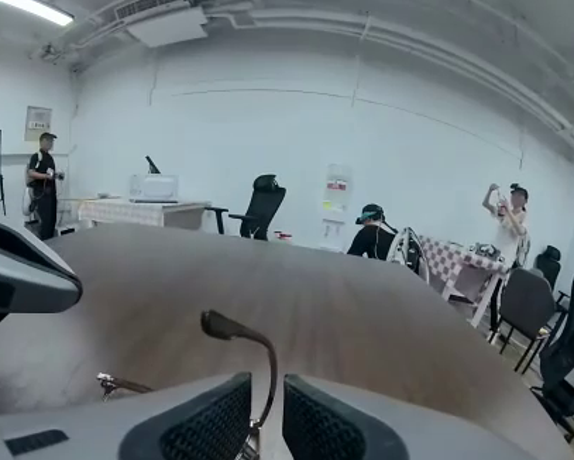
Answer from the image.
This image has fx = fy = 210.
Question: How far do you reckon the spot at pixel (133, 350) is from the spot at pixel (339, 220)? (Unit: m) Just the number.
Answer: 2.225

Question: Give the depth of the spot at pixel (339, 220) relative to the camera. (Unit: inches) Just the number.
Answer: 89.3

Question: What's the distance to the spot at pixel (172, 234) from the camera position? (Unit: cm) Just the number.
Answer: 68.2

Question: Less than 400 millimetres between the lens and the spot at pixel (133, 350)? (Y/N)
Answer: Y

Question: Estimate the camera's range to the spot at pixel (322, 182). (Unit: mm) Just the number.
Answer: 2365

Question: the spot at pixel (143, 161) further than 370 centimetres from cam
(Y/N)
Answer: N

